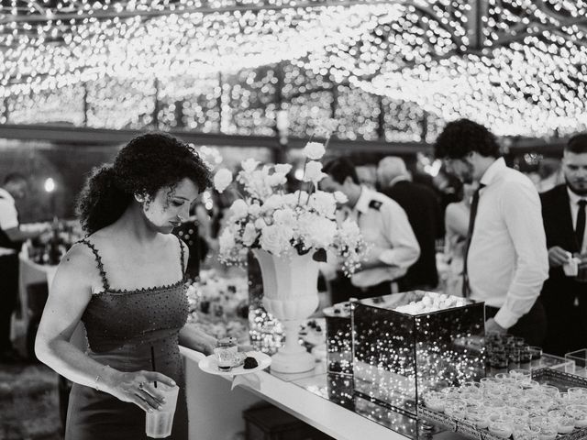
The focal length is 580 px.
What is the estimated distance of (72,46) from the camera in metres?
4.79

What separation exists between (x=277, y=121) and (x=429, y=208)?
621cm

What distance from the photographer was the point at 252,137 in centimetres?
1034

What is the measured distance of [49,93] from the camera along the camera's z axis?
786cm

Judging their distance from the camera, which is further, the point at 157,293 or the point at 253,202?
the point at 253,202

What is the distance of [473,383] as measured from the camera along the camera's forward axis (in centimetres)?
185

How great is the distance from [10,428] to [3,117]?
15.9ft

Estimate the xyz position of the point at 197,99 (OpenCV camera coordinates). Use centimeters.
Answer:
(-167, -210, 1015)

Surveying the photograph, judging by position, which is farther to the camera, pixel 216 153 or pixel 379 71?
pixel 216 153

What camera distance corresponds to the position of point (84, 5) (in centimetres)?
411

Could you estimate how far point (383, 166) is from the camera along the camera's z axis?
236 inches

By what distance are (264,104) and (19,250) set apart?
20.5 feet

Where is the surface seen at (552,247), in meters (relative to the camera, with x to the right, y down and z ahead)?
(1.44, 0.15, 3.23)

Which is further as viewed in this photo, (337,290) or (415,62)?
(415,62)

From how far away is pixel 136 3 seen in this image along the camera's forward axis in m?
4.15

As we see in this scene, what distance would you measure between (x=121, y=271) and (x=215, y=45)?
4175mm

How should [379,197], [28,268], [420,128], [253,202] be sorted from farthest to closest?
[420,128] > [28,268] > [379,197] > [253,202]

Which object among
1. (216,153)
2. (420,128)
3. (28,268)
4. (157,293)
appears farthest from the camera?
(420,128)

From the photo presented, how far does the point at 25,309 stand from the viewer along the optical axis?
672 cm

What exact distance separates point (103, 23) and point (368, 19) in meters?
2.30

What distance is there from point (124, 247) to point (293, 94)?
10.2 metres

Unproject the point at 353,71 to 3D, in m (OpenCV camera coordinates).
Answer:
(0.74, -1.82, 7.18)

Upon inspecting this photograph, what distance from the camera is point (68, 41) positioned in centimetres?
467
